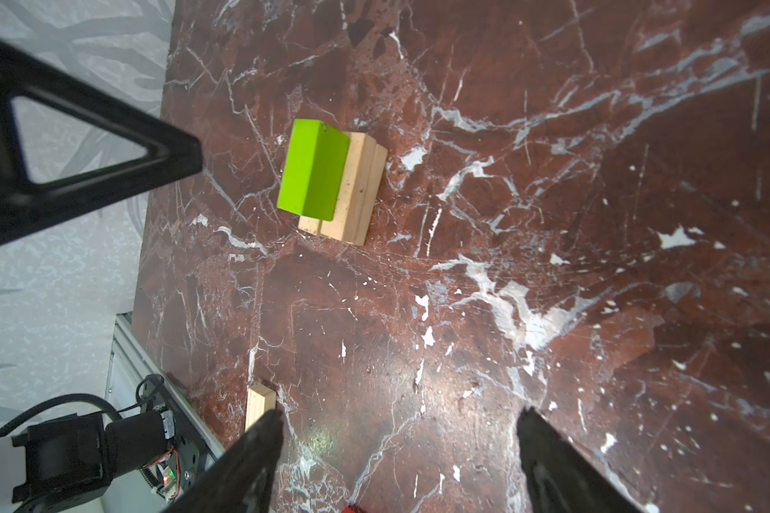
### How far is the lime-green brick from the end effector fingertips?
(1) 16.2 cm
(2) 26.5 cm
(3) 43.4 cm
(4) 9.9 cm
(1) 16.2 cm

